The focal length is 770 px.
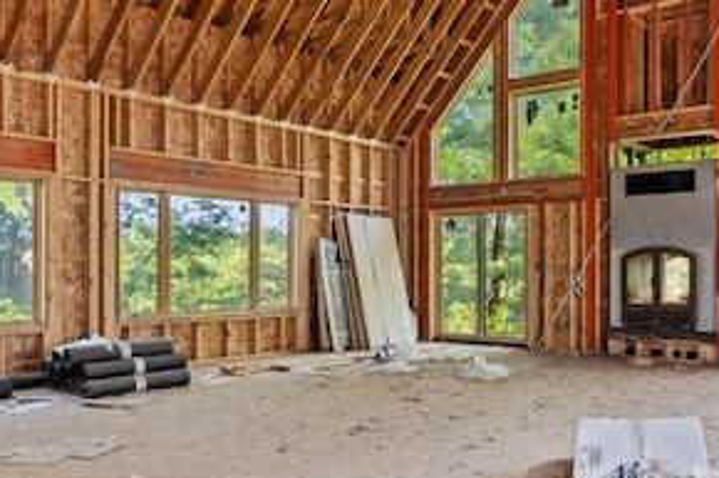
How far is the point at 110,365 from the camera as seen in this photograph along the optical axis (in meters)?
7.89

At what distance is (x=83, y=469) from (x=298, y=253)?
6233mm

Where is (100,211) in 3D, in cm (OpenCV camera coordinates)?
(-273, -29, 914)

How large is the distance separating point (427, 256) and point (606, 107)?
12.3 feet

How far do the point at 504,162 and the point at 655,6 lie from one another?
3044mm

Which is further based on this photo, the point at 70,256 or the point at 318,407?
the point at 70,256

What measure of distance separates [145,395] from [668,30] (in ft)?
24.5

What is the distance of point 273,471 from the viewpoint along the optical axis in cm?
472

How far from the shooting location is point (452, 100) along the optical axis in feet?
39.1

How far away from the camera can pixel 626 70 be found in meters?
9.72

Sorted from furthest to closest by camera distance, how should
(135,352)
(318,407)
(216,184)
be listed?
1. (216,184)
2. (135,352)
3. (318,407)

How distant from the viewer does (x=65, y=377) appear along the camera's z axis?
8083 mm

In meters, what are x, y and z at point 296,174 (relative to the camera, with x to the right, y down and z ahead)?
(-0.79, -0.89, 11.00)

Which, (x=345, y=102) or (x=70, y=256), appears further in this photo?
(x=345, y=102)

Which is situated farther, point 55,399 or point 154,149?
point 154,149

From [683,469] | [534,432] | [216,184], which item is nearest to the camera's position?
[683,469]

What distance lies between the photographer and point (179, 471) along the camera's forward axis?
4.83 meters

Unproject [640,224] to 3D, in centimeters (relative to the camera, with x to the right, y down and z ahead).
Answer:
(360, -19, 928)

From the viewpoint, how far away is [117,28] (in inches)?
342

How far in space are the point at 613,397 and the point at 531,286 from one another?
412cm

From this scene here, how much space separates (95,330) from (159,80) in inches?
118

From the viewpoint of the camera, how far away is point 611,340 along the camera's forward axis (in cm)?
972

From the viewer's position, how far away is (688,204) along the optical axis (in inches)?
348
